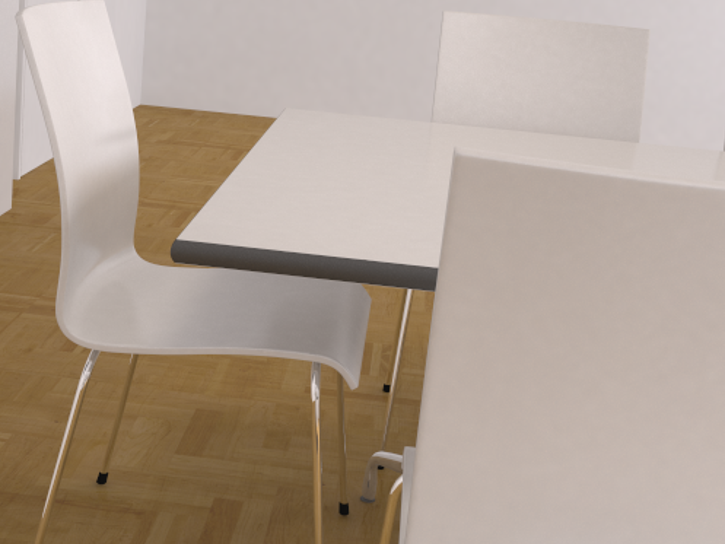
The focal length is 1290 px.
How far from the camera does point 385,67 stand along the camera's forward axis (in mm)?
7391

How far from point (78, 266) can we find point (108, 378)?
1.06 meters

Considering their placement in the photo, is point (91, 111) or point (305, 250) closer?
point (305, 250)

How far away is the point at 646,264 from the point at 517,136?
61.3 inches

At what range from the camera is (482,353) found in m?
1.12

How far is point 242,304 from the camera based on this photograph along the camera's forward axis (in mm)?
2111

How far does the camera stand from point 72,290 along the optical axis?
2028 millimetres

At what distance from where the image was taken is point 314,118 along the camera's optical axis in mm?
2542

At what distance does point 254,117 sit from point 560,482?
6417 millimetres

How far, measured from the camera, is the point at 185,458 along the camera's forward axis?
2673mm

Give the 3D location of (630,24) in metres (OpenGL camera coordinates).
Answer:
(1.49, 1.38, -7.27)

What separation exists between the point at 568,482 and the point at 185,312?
1.03 meters

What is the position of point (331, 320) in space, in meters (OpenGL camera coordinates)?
(-0.05, -0.08, -2.06)

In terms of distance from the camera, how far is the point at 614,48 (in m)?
3.00

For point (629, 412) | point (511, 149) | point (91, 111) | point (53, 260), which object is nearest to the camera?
point (629, 412)

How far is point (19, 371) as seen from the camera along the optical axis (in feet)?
10.0

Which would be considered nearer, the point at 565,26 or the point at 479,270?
the point at 479,270

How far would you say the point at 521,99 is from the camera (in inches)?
118

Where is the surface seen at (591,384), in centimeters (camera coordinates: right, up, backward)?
(19, -9, -111)

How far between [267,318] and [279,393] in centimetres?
109

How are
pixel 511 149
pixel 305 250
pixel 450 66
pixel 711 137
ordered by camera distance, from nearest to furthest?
pixel 305 250, pixel 511 149, pixel 450 66, pixel 711 137

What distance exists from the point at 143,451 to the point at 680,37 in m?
5.37

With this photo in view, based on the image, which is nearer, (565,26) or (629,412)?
(629,412)
